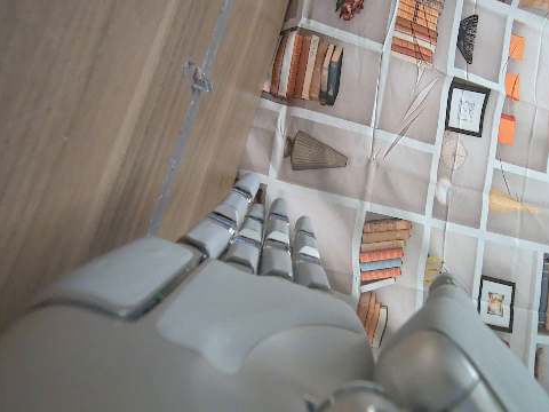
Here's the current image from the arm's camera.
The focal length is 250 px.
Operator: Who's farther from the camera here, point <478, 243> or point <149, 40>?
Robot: point <478, 243>
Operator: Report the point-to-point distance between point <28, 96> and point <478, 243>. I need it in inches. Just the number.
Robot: 27.8
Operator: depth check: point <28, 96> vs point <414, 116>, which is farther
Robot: point <414, 116>
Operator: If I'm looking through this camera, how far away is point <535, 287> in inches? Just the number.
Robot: 20.2
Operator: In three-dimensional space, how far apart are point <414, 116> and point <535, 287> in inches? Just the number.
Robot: 18.9
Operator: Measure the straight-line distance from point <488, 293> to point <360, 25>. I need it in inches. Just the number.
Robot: 24.8
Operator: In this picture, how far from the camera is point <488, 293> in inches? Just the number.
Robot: 20.2
